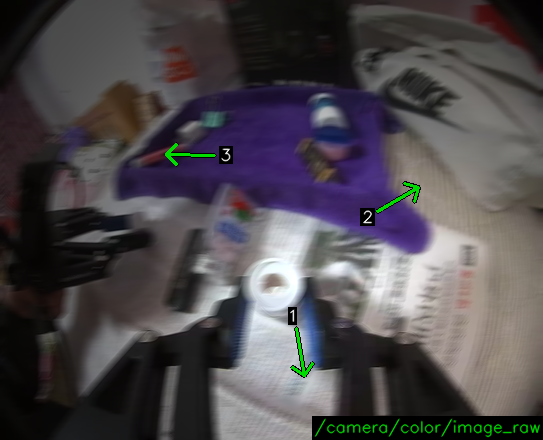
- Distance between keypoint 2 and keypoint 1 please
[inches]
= 8.1
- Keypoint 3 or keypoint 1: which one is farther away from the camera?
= keypoint 3
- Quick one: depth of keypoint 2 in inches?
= 7.2
